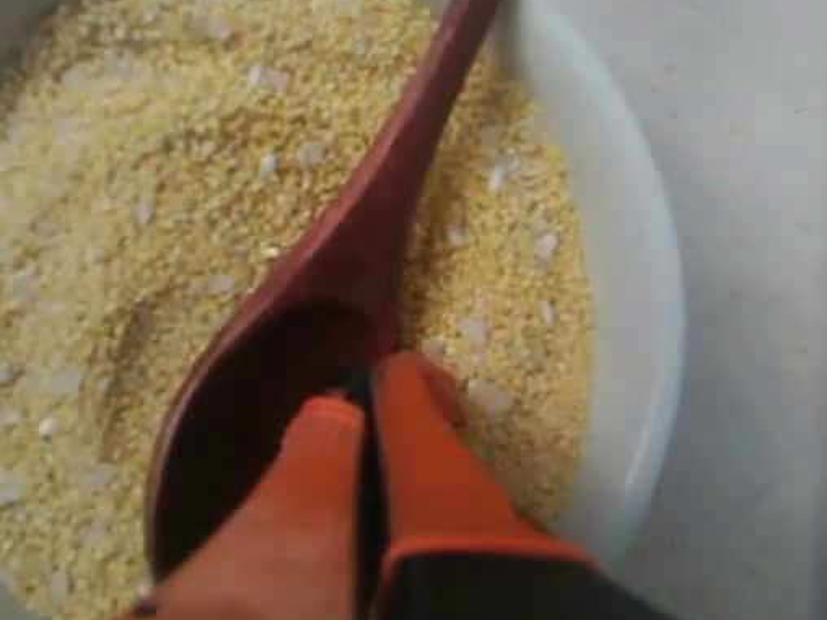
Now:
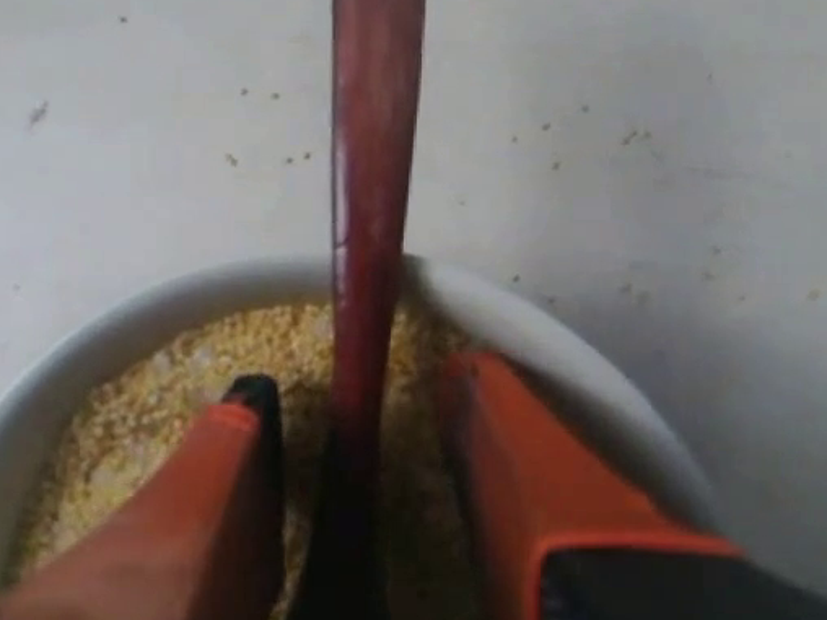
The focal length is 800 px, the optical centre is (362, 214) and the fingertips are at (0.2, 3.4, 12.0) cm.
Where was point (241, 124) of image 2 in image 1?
out of view
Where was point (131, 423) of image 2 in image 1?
[119, 35]
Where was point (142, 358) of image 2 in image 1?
out of view
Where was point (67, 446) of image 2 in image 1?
[41, 38]
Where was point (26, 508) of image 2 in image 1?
out of view
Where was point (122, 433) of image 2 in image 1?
[107, 42]
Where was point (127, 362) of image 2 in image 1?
out of view
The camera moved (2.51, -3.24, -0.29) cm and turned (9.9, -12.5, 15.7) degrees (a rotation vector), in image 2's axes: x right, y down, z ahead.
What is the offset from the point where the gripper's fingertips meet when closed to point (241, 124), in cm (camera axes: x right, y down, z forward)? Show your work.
Same point in image 1: out of view, so can't triangulate
Depth by eye ~ 19.0 cm
Right of the camera = (x - centre x) * depth / focal length = (241 - 362) * 19.0 / 800 = -2.9 cm
Down from the camera = (y - centre y) * depth / focal length = (124 - 214) * 19.0 / 800 = -2.1 cm
Offset = (right, down, depth) - fingertips = (-2.9, -2.1, 19.0) - (0.2, 3.4, 12.0) = (-3.1, -5.5, 7.0) cm
Would the fingertips close on that exact spot? no
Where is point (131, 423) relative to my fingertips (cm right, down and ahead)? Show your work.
Same point in image 1: (119, 35)
Lens distortion: small
With the camera's turn undone = (119, 35) rotated by (-9.9, 12.5, -15.7) degrees = (283, 224)
Parallax in y = 224 - 423 = -199 px
Pixels from centre = 224 - 214 = 10 px
Depth = (focal length * move down - pixels from centre * move ahead) / parallax = (800 * (-3.24) - 10 * (-0.29)) / (-199) = (-2592 - (-2.9)) / (-199) = -2589.1 / (-199) = 13.0 cm
Right of the camera = (x - centre x) * depth / focal length = (131 - 362) * 13.0 / 800 = -3.8 cm
Down from the camera = (y - centre y) * depth / focal length = (423 - 214) * 13.0 / 800 = 3.4 cm
Offset = (right, down, depth) - fingertips = (-3.8, 3.4, 13.0) - (0.2, 3.4, 12.0) = (-4.0, 0.0, 1.0) cm
Would the fingertips close on that exact spot? maybe
